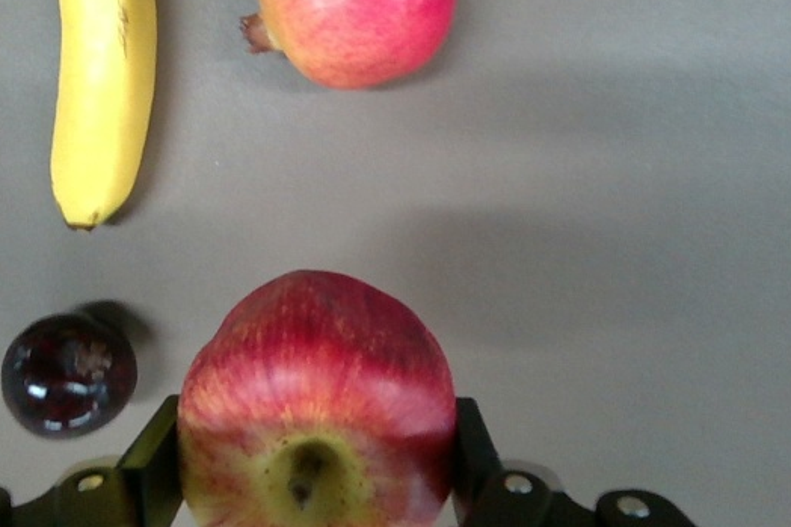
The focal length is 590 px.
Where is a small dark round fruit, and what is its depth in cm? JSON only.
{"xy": [68, 375], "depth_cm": 26.8}
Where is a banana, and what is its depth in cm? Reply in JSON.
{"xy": [107, 32], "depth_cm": 24.5}
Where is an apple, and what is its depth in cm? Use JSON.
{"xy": [316, 379], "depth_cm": 12.5}
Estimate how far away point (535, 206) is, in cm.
28.8
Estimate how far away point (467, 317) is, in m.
0.303
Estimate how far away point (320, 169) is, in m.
0.290
